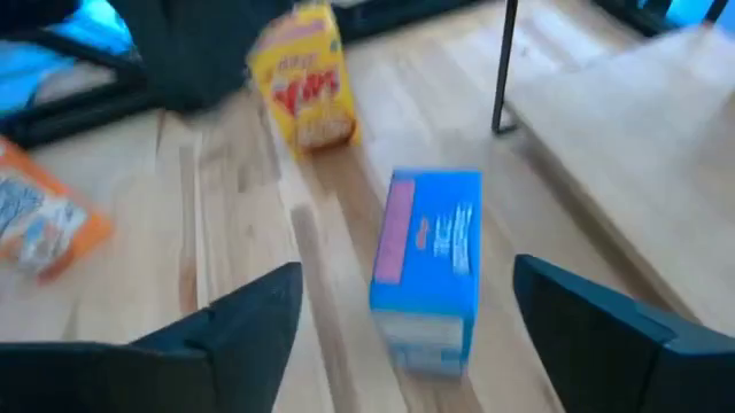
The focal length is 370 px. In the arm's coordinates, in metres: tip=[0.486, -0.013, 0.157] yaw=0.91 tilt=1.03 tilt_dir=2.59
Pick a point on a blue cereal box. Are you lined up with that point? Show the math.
Blue cereal box: pixel (431, 270)
Spot straight below the gripper: (434, 392)
Offset right in the image ≈ 0.005 m
Offset up in the image ≈ 0.021 m
Image right, in the arm's axes = (cos(yaw), sin(yaw)) = (cos(0.91), sin(0.91)) = (0.614, 0.790)
Image up, in the arm's axes = (-sin(yaw), cos(yaw)) = (-0.790, 0.614)
Move = offset right * image right + offset up * image up = 0.005 * (0.614, 0.790) + 0.021 * (-0.790, 0.614) = (-0.014, 0.017) m
New position = tip + move = (0.486, -0.013) + (-0.014, 0.017) = (0.472, 0.004) m
Distance to move = sqrt((-0.014)^2 + 0.017^2) = 0.022 m
Lined up (within 0.02 m)? 0.022 >= 0.02, so no
